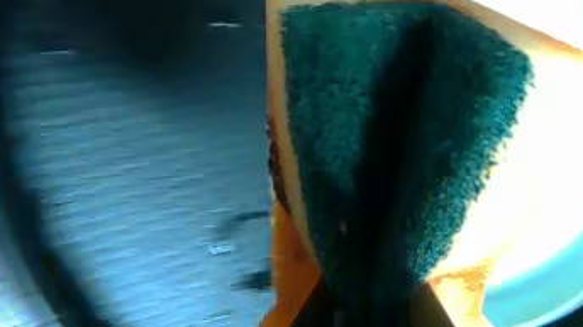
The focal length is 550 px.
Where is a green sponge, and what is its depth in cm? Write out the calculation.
Pixel: (409, 78)
Edges: (296, 158), (503, 141)
Size in the image = √((503 - 296)² + (158 - 141)²) = 208 px
True size ≈ 3.3 cm
Depth = focal length × true size / size in the image = 550 × 3.3 / 208 = 8.7 cm
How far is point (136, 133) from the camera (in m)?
0.176
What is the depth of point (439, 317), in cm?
7.3
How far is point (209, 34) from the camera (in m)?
0.187
